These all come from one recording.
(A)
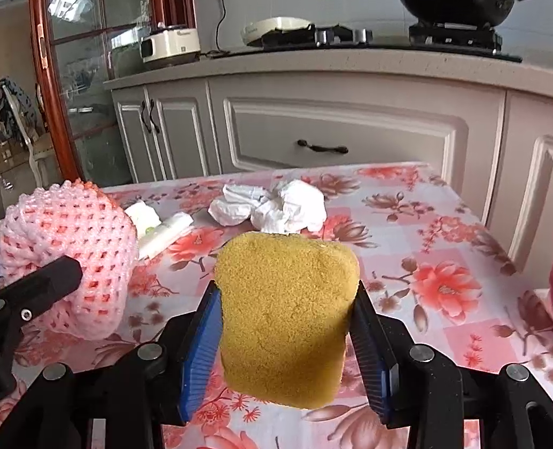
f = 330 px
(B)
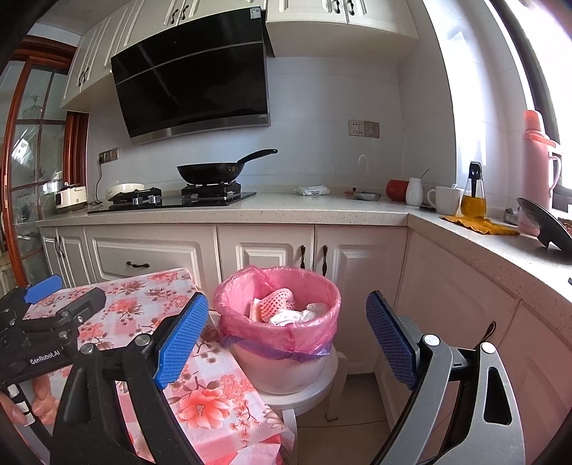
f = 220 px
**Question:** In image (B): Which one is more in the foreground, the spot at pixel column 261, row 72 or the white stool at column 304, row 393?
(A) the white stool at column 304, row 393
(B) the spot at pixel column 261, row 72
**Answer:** A

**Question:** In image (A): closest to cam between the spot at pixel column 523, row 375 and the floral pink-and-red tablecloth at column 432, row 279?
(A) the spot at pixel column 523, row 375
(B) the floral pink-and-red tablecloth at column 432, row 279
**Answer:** A

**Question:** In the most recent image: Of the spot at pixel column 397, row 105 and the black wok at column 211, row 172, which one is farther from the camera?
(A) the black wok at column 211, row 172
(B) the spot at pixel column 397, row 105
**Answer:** B

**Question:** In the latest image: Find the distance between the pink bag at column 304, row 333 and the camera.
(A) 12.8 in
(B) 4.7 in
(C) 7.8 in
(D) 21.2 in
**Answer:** A

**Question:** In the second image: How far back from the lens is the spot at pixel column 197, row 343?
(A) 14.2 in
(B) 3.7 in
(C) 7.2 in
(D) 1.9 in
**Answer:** A

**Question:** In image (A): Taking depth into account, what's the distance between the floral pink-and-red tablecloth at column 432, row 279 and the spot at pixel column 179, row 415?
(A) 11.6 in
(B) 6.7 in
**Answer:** A

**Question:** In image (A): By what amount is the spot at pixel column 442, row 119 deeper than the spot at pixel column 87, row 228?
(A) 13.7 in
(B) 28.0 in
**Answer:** A

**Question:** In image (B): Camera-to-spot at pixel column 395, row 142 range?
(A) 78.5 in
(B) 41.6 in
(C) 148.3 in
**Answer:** B

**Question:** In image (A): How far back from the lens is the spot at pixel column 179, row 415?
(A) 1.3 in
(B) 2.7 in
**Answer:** B

